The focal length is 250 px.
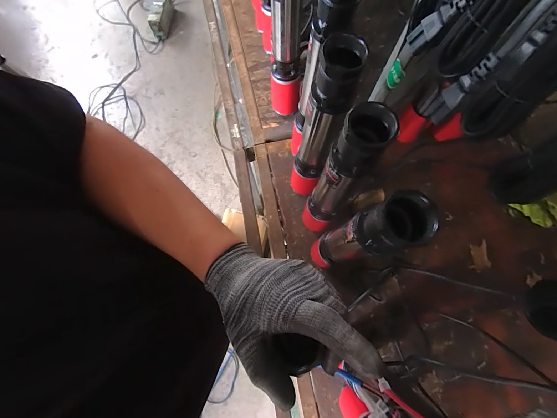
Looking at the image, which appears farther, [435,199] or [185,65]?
[185,65]

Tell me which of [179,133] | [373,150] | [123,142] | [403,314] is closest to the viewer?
[373,150]

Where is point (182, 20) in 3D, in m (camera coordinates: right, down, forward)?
(-0.686, -1.353, 1.801)

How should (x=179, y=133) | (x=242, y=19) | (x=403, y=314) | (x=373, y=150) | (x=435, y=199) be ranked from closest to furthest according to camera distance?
(x=373, y=150) → (x=403, y=314) → (x=435, y=199) → (x=242, y=19) → (x=179, y=133)

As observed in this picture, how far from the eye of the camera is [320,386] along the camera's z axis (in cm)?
59.1

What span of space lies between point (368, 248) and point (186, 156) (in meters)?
1.514

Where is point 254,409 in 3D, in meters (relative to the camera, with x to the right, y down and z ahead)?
(-0.120, 1.019, 1.275)

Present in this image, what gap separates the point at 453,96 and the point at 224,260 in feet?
0.880

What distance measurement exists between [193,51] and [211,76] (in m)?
0.252

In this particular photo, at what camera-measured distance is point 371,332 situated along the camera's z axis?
612mm

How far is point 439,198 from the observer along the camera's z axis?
696 millimetres

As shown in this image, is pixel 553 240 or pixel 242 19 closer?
pixel 553 240

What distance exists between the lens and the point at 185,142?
5.254 feet

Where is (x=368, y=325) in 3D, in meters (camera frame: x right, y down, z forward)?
(0.221, 0.286, 0.618)

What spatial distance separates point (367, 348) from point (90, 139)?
348 millimetres

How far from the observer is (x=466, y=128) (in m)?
0.371

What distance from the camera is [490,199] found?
2.281 feet

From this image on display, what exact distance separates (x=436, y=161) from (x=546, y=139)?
0.446 meters

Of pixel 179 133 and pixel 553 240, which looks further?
pixel 179 133

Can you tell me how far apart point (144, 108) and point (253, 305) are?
1.869 m

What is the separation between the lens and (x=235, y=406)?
127.5 cm

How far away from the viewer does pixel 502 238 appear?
67.2 cm

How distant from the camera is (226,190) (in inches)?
60.32
